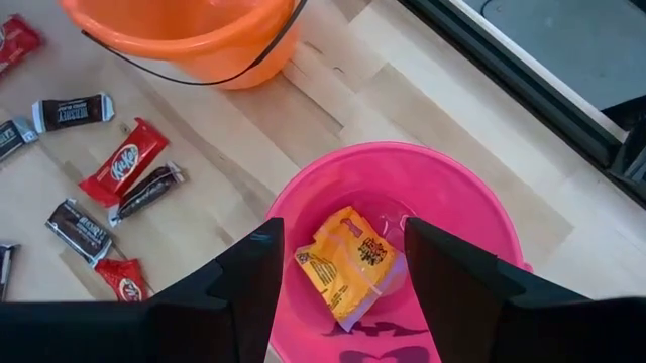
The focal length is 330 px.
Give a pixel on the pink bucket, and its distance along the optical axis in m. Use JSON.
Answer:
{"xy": [485, 216], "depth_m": 0.190}

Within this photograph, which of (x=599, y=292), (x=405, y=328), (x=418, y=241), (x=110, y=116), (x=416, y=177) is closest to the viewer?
(x=418, y=241)

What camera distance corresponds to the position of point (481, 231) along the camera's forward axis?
19.7 centimetres

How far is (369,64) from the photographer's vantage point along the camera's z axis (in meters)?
0.31

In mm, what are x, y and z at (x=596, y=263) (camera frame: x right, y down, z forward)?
(237, 73, 281)

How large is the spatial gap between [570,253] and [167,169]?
0.36 m

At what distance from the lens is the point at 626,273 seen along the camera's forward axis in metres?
0.28

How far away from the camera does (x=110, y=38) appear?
182mm

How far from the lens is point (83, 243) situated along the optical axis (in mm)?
301

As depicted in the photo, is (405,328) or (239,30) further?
(405,328)

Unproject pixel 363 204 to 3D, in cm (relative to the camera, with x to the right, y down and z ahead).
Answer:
(3.6, 2.1, 28.6)

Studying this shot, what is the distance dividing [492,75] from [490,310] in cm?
29.3

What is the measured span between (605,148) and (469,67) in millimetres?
133

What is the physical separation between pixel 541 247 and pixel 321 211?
0.20m

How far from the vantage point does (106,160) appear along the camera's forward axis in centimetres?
31.7

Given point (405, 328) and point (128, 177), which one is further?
point (128, 177)

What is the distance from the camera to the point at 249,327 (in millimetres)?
68

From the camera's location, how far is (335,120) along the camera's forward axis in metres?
0.31
